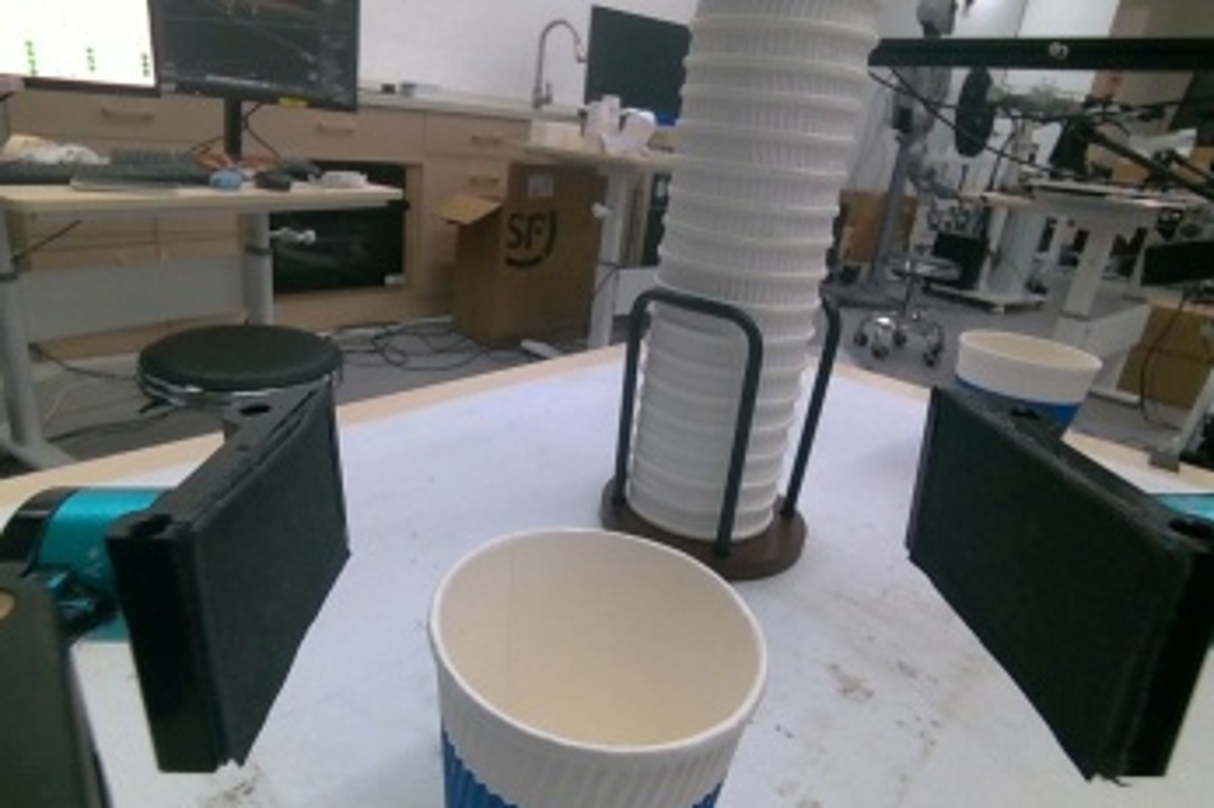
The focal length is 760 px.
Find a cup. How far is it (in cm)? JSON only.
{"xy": [600, 645], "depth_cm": 20.4}
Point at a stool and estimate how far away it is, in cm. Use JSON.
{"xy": [218, 365], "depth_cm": 117.0}
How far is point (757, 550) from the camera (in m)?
0.366
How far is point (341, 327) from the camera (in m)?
2.801
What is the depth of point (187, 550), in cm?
6.4
